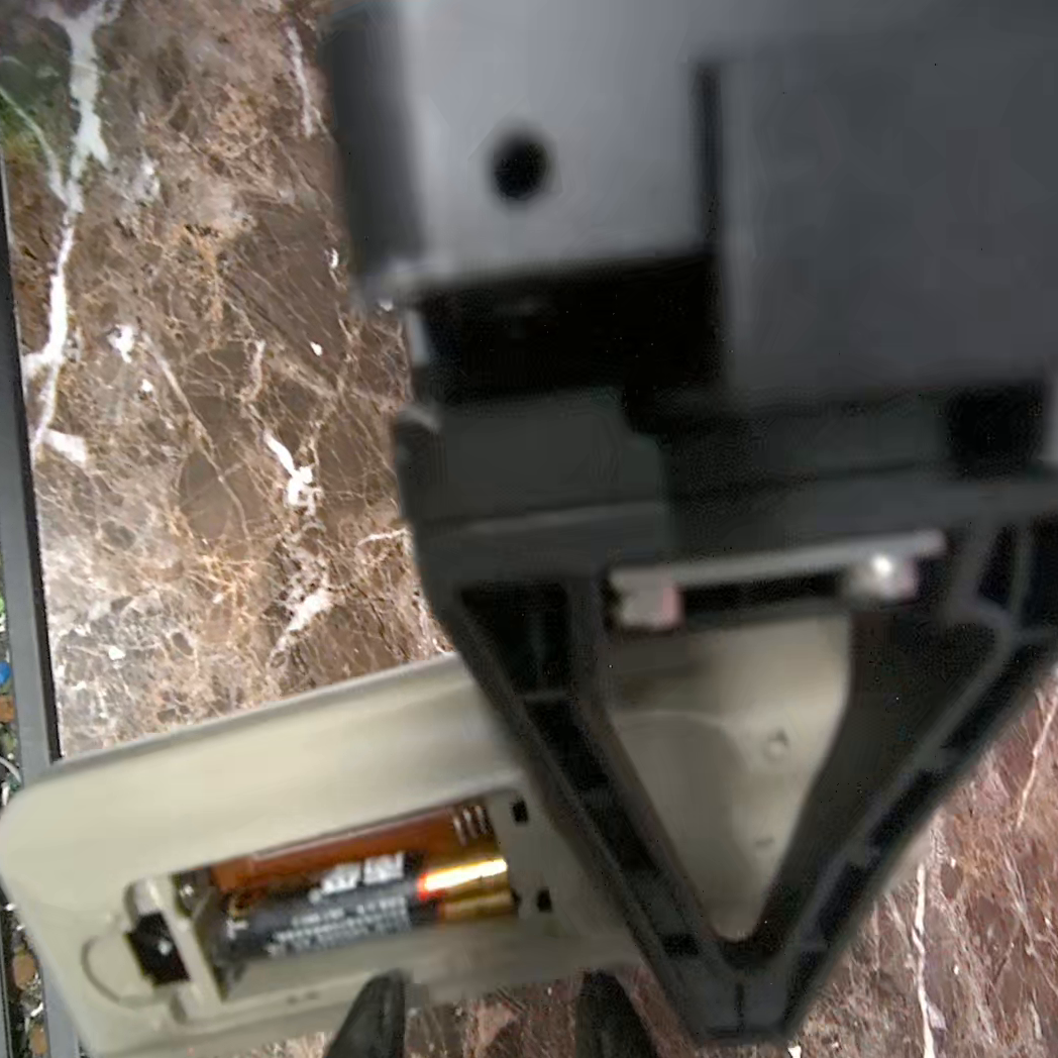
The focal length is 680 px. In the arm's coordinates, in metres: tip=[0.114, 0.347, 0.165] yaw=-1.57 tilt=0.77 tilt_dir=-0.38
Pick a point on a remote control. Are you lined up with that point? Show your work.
Remote control: at (258, 772)
Going straight down, the gripper lands at: (466, 1004)
Offset right in the image ~ -0.031 m
Offset up in the image ~ 0.030 m
Image right, in the arm's axes = (cos(yaw), sin(yaw)) = (cos(-1.57), sin(-1.57)) = (0.001, -1.000)
Image up, in the arm's axes = (-sin(yaw), cos(yaw)) = (1.000, 0.001)
Move = offset right * image right + offset up * image up = -0.031 * (0.001, -1.000) + 0.030 * (1.000, 0.001) = (0.030, 0.031) m
Goal = tip + move = (0.114, 0.347) + (0.030, 0.031) = (0.144, 0.378) m
Distance to move = sqrt(0.030**2 + 0.031**2) = 0.043 m
Lined up (within 0.02 m)? 0.043 >= 0.02, so no
